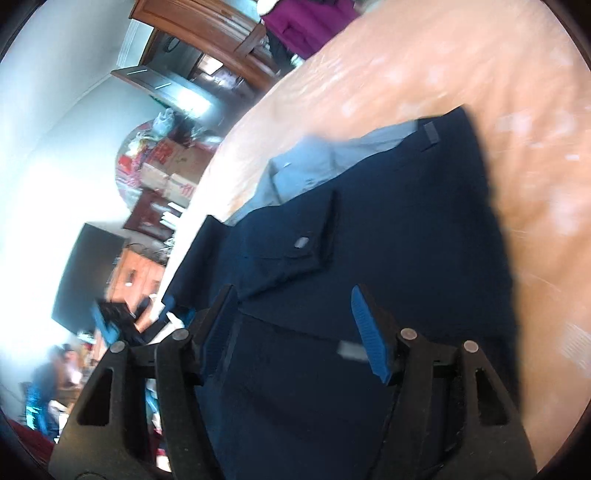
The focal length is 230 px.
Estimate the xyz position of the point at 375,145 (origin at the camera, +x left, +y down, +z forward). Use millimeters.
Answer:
(-108, -120, 269)

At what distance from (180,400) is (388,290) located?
0.166 meters

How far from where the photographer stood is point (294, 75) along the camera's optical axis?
0.881 metres

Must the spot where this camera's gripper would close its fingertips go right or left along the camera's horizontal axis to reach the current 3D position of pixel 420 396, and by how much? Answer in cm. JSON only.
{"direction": "right", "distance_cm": 3.5}

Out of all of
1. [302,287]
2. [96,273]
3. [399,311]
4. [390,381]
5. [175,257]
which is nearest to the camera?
[390,381]

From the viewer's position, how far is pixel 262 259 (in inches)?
12.56

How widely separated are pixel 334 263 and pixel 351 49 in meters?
0.700

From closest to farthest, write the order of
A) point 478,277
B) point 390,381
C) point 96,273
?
point 390,381
point 478,277
point 96,273

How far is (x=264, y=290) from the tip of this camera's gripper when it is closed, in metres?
0.168

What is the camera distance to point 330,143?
342 mm

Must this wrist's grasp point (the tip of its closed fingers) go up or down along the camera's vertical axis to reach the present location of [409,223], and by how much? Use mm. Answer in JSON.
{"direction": "up", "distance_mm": 48}

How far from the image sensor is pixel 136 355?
63 millimetres

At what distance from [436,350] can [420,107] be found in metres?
0.305

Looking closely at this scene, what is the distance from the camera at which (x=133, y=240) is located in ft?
5.146

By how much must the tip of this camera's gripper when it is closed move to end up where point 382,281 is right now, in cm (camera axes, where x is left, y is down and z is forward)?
(-7.4, 0.1, 5.1)

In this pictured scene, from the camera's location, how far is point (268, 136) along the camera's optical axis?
670 millimetres

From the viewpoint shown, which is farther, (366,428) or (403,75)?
(403,75)

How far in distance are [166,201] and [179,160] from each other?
0.387 m

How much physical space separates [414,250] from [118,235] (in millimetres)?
1930

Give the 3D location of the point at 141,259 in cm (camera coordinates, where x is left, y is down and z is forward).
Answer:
(102.9, 14.6, 132.6)

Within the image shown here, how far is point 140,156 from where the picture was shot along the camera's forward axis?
1.659m

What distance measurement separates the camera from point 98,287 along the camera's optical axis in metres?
1.143

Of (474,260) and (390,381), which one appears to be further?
(474,260)

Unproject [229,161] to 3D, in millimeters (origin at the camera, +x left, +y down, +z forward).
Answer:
(265, -323, 916)

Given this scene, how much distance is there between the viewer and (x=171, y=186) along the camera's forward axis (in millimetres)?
1711

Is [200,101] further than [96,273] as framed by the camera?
Yes

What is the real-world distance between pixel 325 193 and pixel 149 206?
2001mm
